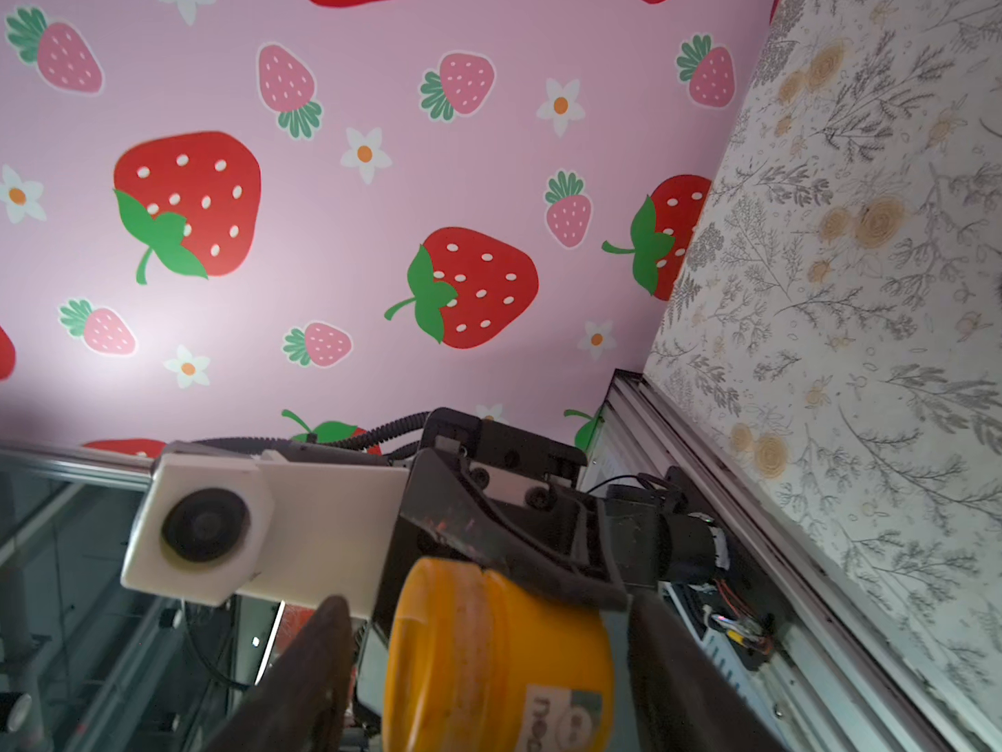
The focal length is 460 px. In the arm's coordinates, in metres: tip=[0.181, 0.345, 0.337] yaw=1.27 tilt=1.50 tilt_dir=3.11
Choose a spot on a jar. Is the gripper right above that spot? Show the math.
Jar: pixel (499, 670)
Where the gripper would land: (489, 624)
Gap right in the image ≈ 0.015 m
Gap up in the image ≈ -0.012 m
Image right, in the arm's axes = (cos(yaw), sin(yaw)) = (cos(1.27), sin(1.27)) = (0.296, 0.955)
Image up, in the arm's axes = (-sin(yaw), cos(yaw)) = (-0.955, 0.296)
Move = gap right × image right + gap up × image up = 0.015 × (0.296, 0.955) + (-0.012) × (-0.955, 0.296) = (0.016, 0.011) m
Goal = tip + move = (0.181, 0.345) + (0.016, 0.011) = (0.197, 0.356) m
Length of the move = √(0.016² + 0.011²) = 0.019 m
Lined up (within 0.02 m)? 0.019 < 0.02, so yes
